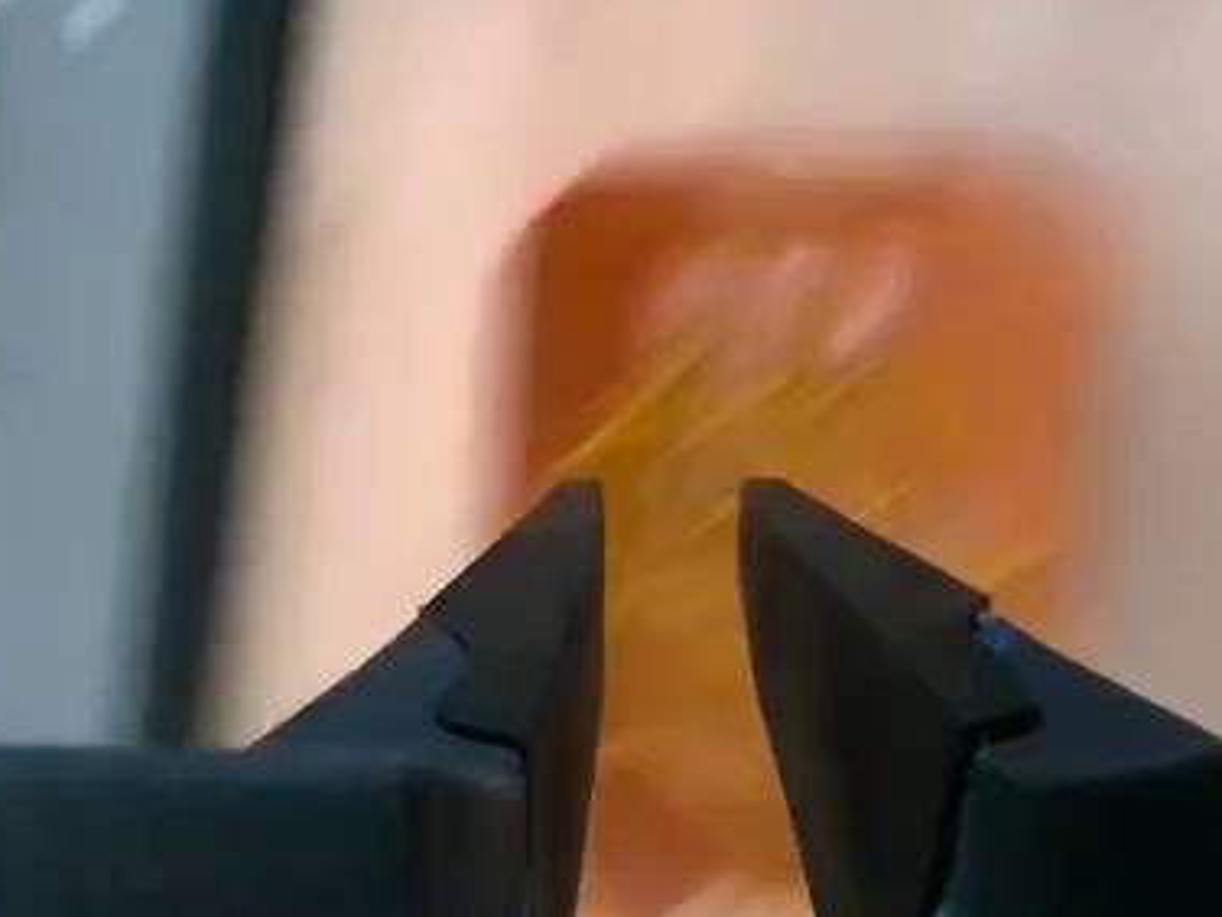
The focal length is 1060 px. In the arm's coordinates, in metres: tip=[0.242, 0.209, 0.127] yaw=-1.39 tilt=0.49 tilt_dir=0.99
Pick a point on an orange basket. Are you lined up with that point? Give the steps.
Orange basket: at (843, 378)
Going straight down, the gripper lands at: (847, 432)
Offset right in the image ≈ -0.001 m
Offset up in the image ≈ 0.011 m
Image right, in the arm's axes = (cos(yaw), sin(yaw)) = (cos(-1.39), sin(-1.39)) = (0.180, -0.984)
Image up, in the arm's axes = (-sin(yaw), cos(yaw)) = (0.984, 0.180)
Move = offset right * image right + offset up * image up = -0.001 * (0.180, -0.984) + 0.011 * (0.984, 0.180) = (0.011, 0.003) m
Goal = tip + move = (0.242, 0.209) + (0.011, 0.003) = (0.253, 0.212) m
Distance to move = sqrt(0.011^2 + 0.003^2) = 0.011 m
Lined up (within 0.02 m)? 0.011 < 0.02, so yes
